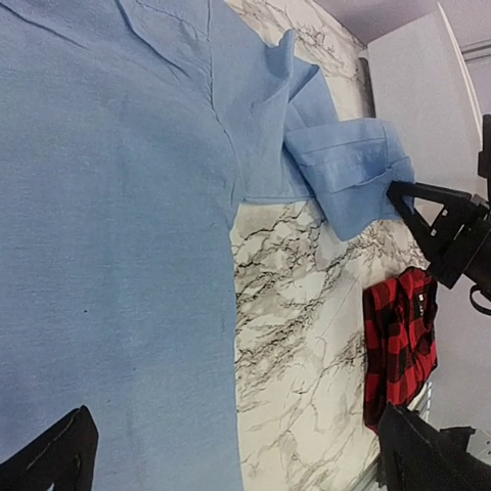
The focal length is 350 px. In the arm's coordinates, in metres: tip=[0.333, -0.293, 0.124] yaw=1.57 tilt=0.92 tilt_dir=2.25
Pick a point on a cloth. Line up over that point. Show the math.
Cloth: at (399, 304)
Where the gripper would land: (92, 364)
Gap right in the image ≈ 0.402 m
Gap up in the image ≈ 0.010 m
Image right, in the arm's axes = (cos(yaw), sin(yaw)) = (cos(1.57), sin(1.57)) = (0.001, 1.000)
Image up, in the arm's axes = (-sin(yaw), cos(yaw)) = (-1.000, 0.001)
Move = gap right * image right + gap up * image up = 0.402 * (0.001, 1.000) + 0.010 * (-1.000, 0.001) = (-0.010, 0.402) m
Goal = tip + move = (0.333, -0.293) + (-0.010, 0.402) = (0.323, 0.109) m
Length of the move = sqrt((-0.010)^2 + 0.402^2) = 0.402 m
Already lined up (within 0.02 m)? 0.402 >= 0.02, so no
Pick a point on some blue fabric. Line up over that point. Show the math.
Blue fabric: at (88, 142)
Where the gripper would land: (92, 364)
Gap right in the image ≈ -0.005 m
Gap up in the image ≈ 0.127 m
Image right, in the arm's axes = (cos(yaw), sin(yaw)) = (cos(1.57), sin(1.57)) = (0.001, 1.000)
Image up, in the arm's axes = (-sin(yaw), cos(yaw)) = (-1.000, 0.001)
Move = gap right * image right + gap up * image up = -0.005 * (0.001, 1.000) + 0.127 * (-1.000, 0.001) = (-0.127, -0.005) m
Goal = tip + move = (0.333, -0.293) + (-0.127, -0.005) = (0.206, -0.298) m
Length of the move = sqrt((-0.127)^2 + (-0.005)^2) = 0.127 m
Already lined up (within 0.02 m)? 0.127 >= 0.02, so no
